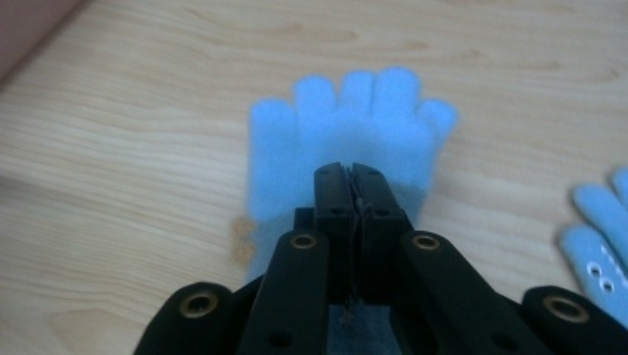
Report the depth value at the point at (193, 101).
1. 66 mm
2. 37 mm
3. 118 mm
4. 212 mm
4.

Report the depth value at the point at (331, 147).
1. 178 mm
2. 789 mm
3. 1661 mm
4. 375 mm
1.

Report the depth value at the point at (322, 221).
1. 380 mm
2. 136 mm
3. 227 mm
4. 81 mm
4.

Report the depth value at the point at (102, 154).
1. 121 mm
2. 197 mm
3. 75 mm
2.

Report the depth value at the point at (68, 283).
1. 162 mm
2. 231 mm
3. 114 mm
1.

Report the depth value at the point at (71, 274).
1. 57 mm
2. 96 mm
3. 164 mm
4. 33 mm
3.

